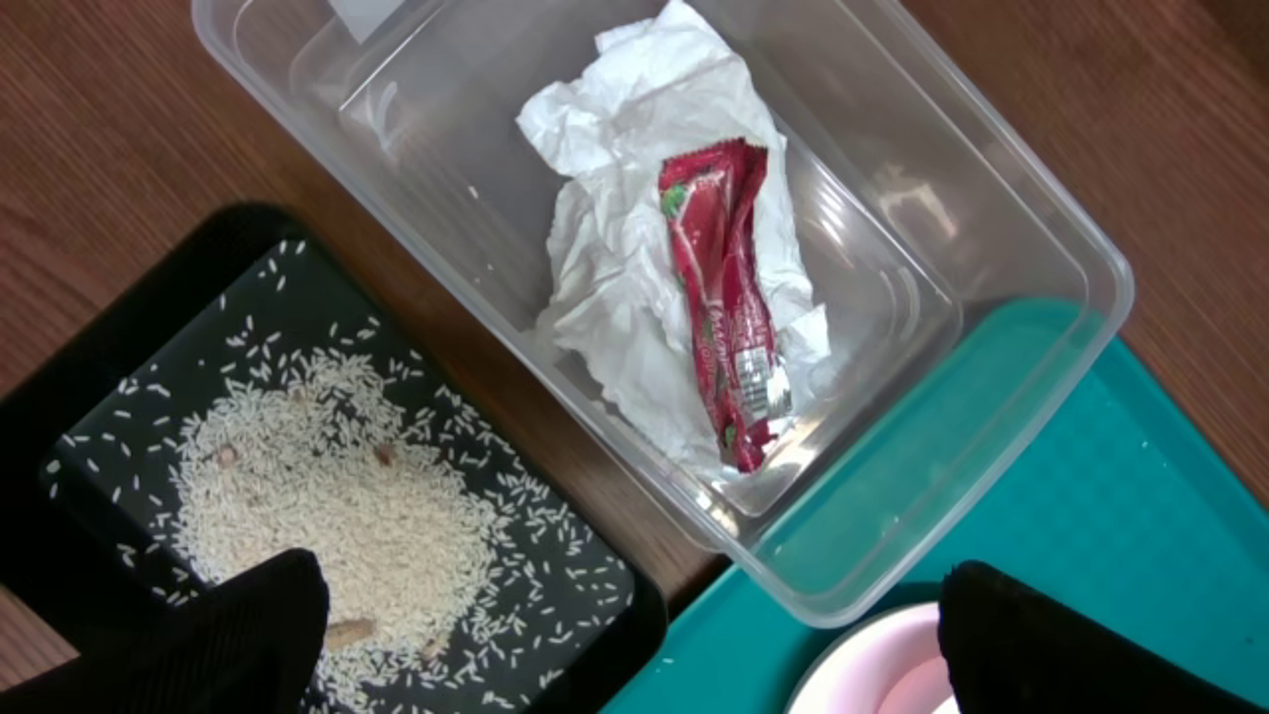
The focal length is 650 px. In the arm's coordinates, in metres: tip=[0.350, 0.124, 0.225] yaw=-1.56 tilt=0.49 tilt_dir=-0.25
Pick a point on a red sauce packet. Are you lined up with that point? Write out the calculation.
Red sauce packet: pixel (710, 179)
Going straight down, the gripper lands at: (573, 431)
Error right in the picture ≈ 0.055 m
Error up in the picture ≈ 0.112 m
Picture right, in the arm's axes = (cos(yaw), sin(yaw)) = (cos(-1.56), sin(-1.56)) = (0.011, -1.000)
Picture up, in the arm's axes = (-sin(yaw), cos(yaw)) = (1.000, 0.011)
Move = error right * picture right + error up * picture up = 0.055 * (0.011, -1.000) + 0.112 * (1.000, 0.011) = (0.113, -0.054) m
Goal = tip + move = (0.350, 0.124) + (0.113, -0.054) = (0.463, 0.070) m
Distance to move = sqrt(0.113^2 + (-0.054)^2) = 0.125 m
Lined up (within 0.02 m)? 0.125 >= 0.02, so no
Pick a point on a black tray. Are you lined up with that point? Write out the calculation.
Black tray: pixel (115, 494)
Going straight down, the gripper lands at: (573, 431)
Error right in the picture ≈ -0.212 m
Error up in the picture ≈ -0.029 m
Picture right, in the arm's axes = (cos(yaw), sin(yaw)) = (cos(-1.56), sin(-1.56)) = (0.011, -1.000)
Picture up, in the arm's axes = (-sin(yaw), cos(yaw)) = (1.000, 0.011)
Move = error right * picture right + error up * picture up = -0.212 * (0.011, -1.000) + (-0.029) * (1.000, 0.011) = (-0.031, 0.212) m
Goal = tip + move = (0.350, 0.124) + (-0.031, 0.212) = (0.319, 0.336) m
Distance to move = sqrt((-0.031)^2 + 0.212^2) = 0.214 m
Lined up (within 0.02 m)? 0.214 >= 0.02, so no
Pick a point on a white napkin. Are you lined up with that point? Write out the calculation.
White napkin: pixel (663, 100)
Going straight down, the gripper lands at: (573, 431)
Error right in the picture ≈ 0.038 m
Error up in the picture ≈ 0.153 m
Picture right, in the arm's axes = (cos(yaw), sin(yaw)) = (cos(-1.56), sin(-1.56)) = (0.011, -1.000)
Picture up, in the arm's axes = (-sin(yaw), cos(yaw)) = (1.000, 0.011)
Move = error right * picture right + error up * picture up = 0.038 * (0.011, -1.000) + 0.153 * (1.000, 0.011) = (0.153, -0.036) m
Goal = tip + move = (0.350, 0.124) + (0.153, -0.036) = (0.503, 0.088) m
Distance to move = sqrt(0.153^2 + (-0.036)^2) = 0.157 m
Lined up (within 0.02 m)? 0.157 >= 0.02, so no
